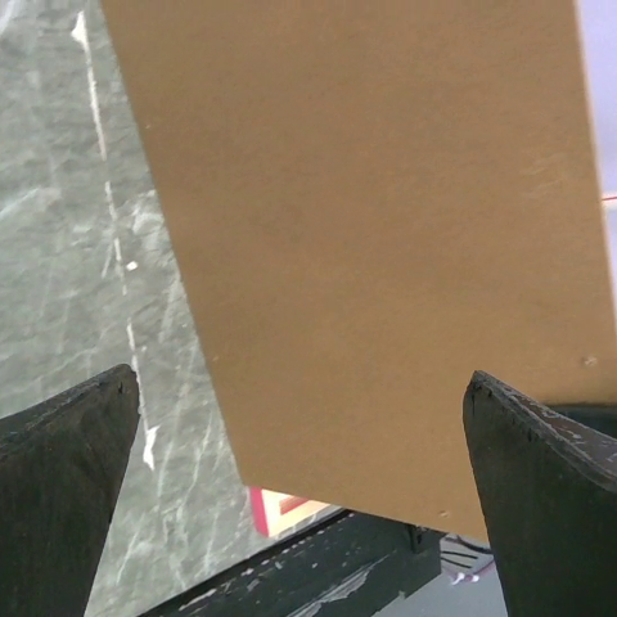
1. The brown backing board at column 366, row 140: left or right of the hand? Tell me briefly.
Right!
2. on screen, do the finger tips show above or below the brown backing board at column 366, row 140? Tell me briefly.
The finger tips appear below the brown backing board at column 366, row 140 in the shot.
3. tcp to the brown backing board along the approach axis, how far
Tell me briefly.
17.3 centimeters from the fingertips.
